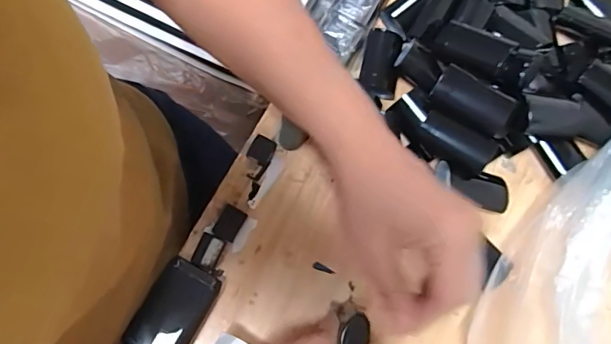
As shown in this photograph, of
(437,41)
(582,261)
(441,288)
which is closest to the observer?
(441,288)

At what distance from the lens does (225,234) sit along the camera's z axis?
359 mm

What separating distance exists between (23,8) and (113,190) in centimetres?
10.7

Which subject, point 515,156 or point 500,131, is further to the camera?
point 515,156

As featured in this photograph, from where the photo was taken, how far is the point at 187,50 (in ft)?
2.199

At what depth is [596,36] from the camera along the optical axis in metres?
0.432

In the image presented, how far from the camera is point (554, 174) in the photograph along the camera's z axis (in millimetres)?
406

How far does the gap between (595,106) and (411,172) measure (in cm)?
22.4

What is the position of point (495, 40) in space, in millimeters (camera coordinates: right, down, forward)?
(148, -104, 382)

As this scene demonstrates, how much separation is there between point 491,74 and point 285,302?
0.243m

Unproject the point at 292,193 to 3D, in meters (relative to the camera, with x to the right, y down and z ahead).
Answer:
(-0.012, 0.018, 0.394)

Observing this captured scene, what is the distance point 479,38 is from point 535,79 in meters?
0.057

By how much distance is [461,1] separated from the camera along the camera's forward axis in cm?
41.4

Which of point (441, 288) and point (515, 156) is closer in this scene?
point (441, 288)

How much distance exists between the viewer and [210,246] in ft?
1.177

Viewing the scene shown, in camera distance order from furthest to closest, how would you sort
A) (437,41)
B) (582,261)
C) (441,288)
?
(437,41), (582,261), (441,288)

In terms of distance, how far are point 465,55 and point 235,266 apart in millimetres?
254

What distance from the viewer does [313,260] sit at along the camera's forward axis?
0.381 metres

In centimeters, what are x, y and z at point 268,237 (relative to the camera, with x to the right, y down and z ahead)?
(-3.2, 5.4, 38.3)

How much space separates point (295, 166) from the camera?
0.399 m

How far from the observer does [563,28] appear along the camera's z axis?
444 mm

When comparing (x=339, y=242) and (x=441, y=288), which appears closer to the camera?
(x=441, y=288)

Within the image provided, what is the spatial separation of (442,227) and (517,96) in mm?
162
